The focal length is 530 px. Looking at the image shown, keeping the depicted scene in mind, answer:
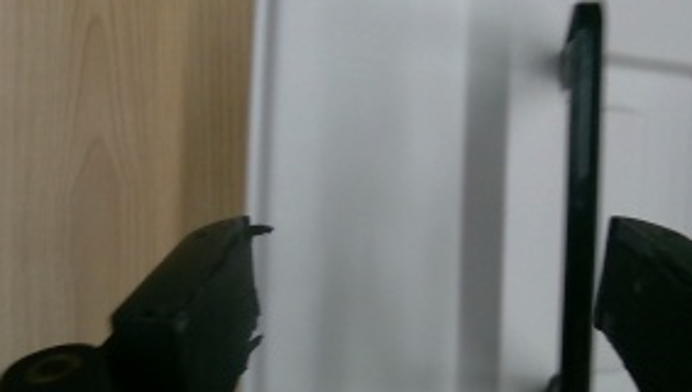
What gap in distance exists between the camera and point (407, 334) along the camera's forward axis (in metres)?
0.142

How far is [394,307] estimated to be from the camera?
0.142 meters

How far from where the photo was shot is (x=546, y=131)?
0.153 m

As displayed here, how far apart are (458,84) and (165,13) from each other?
18.7cm

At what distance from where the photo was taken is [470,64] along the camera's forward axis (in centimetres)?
15.0

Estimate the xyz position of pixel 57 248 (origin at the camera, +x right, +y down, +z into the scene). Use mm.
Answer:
(-139, 26, 267)

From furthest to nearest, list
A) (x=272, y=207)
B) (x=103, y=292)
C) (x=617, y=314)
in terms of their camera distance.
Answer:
1. (x=103, y=292)
2. (x=272, y=207)
3. (x=617, y=314)

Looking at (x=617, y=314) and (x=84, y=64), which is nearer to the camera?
(x=617, y=314)

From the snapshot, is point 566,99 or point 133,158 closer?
point 566,99

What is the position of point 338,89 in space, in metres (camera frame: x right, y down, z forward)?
(-0.002, -0.028, 0.142)

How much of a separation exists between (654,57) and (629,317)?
0.112 m

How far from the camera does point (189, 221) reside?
0.276m

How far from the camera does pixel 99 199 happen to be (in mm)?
270

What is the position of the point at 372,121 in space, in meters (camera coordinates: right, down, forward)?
(0.008, -0.020, 0.143)

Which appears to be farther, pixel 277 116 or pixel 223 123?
pixel 223 123

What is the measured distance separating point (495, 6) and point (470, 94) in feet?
0.089

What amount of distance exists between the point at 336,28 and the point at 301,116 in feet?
0.083

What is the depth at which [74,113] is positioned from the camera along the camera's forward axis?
270mm

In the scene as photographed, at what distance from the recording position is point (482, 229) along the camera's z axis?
0.147m

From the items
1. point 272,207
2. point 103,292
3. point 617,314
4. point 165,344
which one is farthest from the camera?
point 103,292

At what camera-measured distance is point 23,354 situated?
10.34 inches

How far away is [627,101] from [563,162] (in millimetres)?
32

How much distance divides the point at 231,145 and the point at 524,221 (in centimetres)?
17.4
